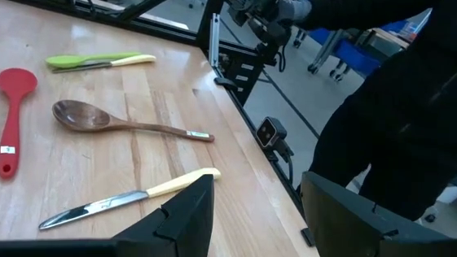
- To give the red spoon near (10, 116) more sideways clearance from the cream-handled knife near (128, 199), which way should the red spoon near (10, 116) be slid in the image, left or right?
- Left.
- With only leftward moves allowed in the camera's view, which of the red spoon near (10, 116) or the cream-handled knife near (128, 199) should be moved to close the gap between them?
- The cream-handled knife.
- If you pan a magnifier upward starting at the photo's bottom edge, which of the cream-handled knife near (128, 199) or the wooden spoon near (119, 123) does it pass over first?
- The cream-handled knife.
- As the wrist camera sees it, which direction, right or left, brings the gripper toward contact with the wooden spoon near (119, 123)?
- Left.
